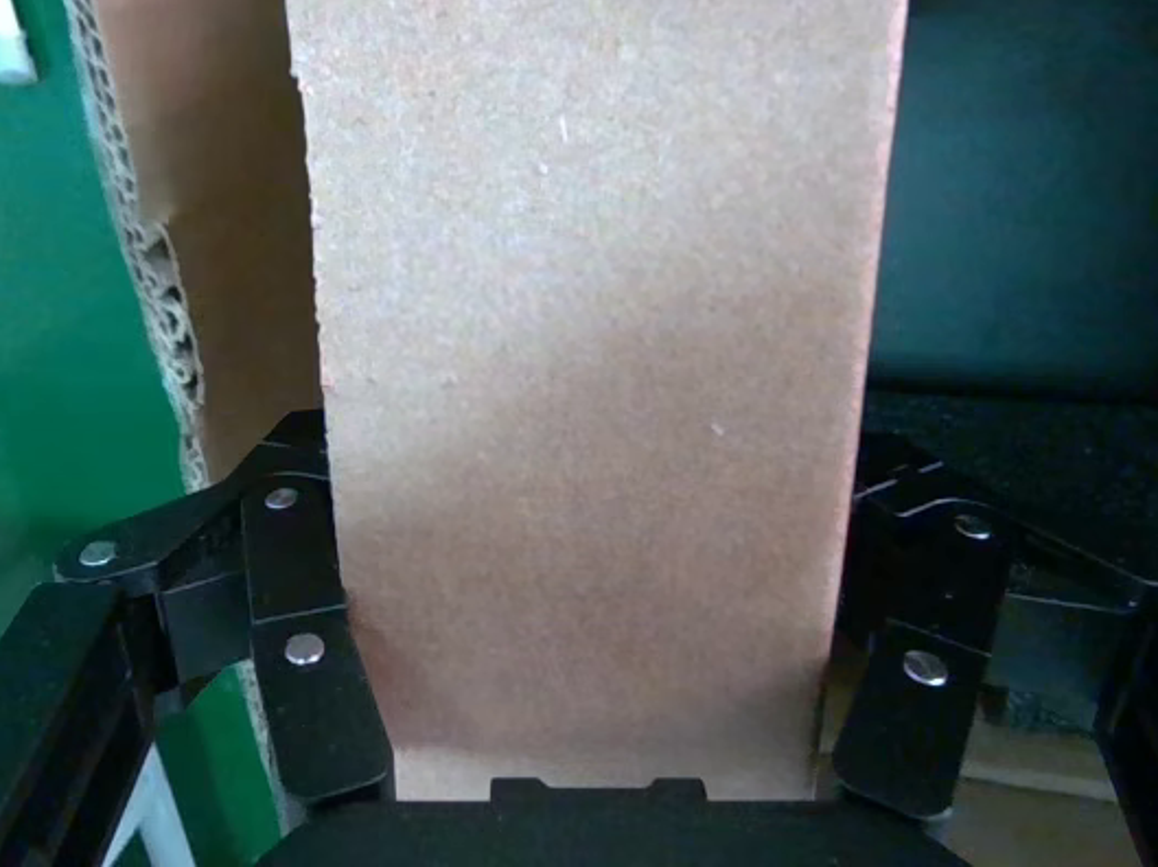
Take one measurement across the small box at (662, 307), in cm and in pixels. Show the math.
Physical span ≈ 5.8 cm
Edge pixels: (318, 307), (872, 307)
Span in pixels = 872 - 318 = 554 px
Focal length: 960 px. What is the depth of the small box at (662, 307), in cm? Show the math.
Depth = focal length * physical span / span in pixels = 960 * 5.8 / 554 = 10.1 cm
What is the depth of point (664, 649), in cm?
11.4
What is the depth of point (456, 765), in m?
0.12
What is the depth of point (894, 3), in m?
0.09
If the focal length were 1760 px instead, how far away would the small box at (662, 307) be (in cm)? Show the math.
Depth = focal length * physical span / span in pixels = 1760 * 5.8 / 554 = 18.4 cm
